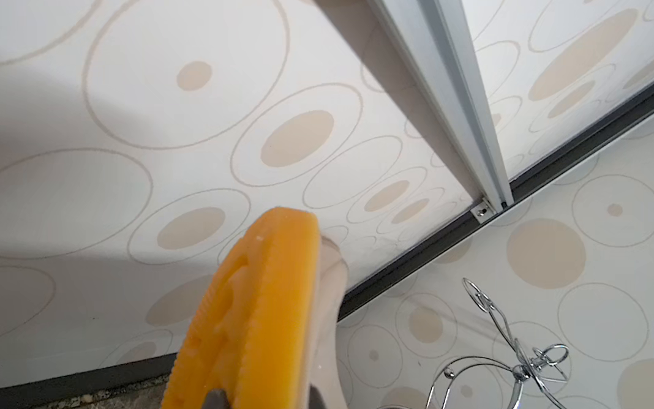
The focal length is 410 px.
How much distance separates the camera from the spot at 451,380 (millimetres)? Digits only. Answer: 767
closer to camera: the spot at 168,35 or the spot at 569,356? Answer: spot at 168,35
Estimate the camera's range to the spot at 1,376. Use millimetres. Digits only. Answer: 328
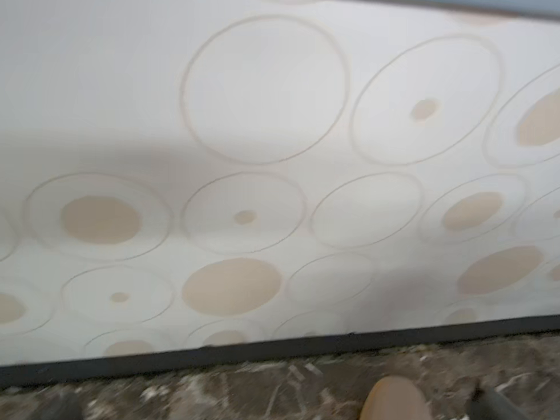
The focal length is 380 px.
How much distance separates the camera from the spot at 431,149 (millimetres)? Digits only. Answer: 299
closer to camera: the spot at 76,302 or the spot at 320,171? Answer: spot at 320,171
Estimate the camera's range to the spot at 343,44. Use millimetres. Digits only. Answer: 217
